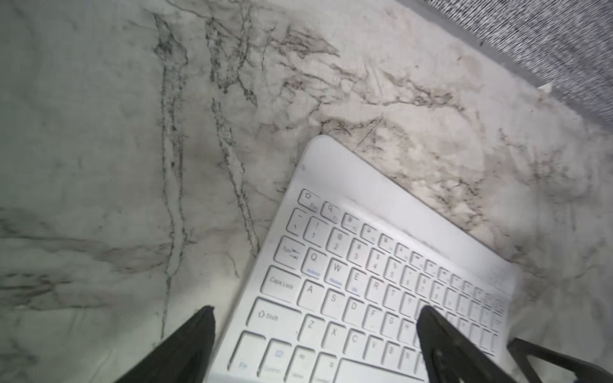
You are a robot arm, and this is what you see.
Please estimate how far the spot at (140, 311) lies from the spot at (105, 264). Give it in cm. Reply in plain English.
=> The Euclidean distance from the spot at (140, 311) to the spot at (105, 264) measures 2.6 cm.
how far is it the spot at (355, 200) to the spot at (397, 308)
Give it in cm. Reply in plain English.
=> The vector from the spot at (355, 200) to the spot at (397, 308) has a length of 8.4 cm.
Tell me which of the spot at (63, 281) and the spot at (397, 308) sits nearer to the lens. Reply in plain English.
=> Of the spot at (63, 281) and the spot at (397, 308), nearest the camera position is the spot at (63, 281).
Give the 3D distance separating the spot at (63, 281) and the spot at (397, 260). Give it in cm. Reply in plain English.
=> Taking depth into account, the spot at (63, 281) and the spot at (397, 260) are 18.7 cm apart.
